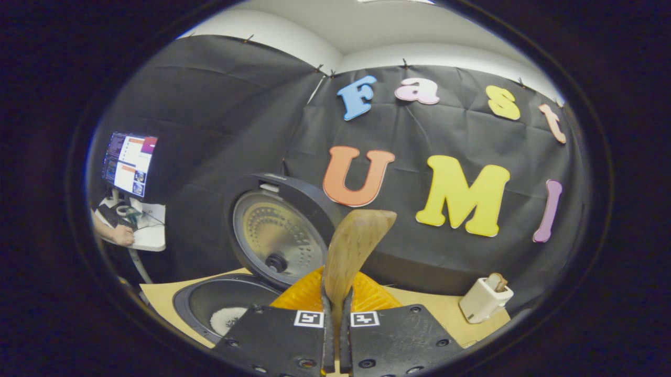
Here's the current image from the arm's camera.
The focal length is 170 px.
Tell me how far into the scene the spot at pixel (406, 173) sits, measured from the camera. In centimetres, please. Round it. Answer: 68 centimetres.
Could you figure out which of the spot at pixel (477, 172) and the spot at pixel (376, 134) is farther away? Answer: The spot at pixel (376, 134).
Which one's nearer, the spot at pixel (262, 127) or the spot at pixel (279, 321)? Answer: The spot at pixel (279, 321).
How far is the spot at pixel (419, 191) from where the picture was taken? In centimetres, please. Round it. Answer: 64 centimetres.
How far apart are the spot at pixel (477, 172) and the spot at pixel (376, 134) in real space, point to point? In centimetres, please. Round it. Answer: 52 centimetres.
How far away from the viewer does the spot at pixel (440, 270) sit? In centimetres, please. Round it. Answer: 54 centimetres.
Could you tell me how far apart the spot at pixel (406, 173) and the spot at pixel (279, 321) really are? In centimetres, please. Round it. Answer: 73 centimetres.
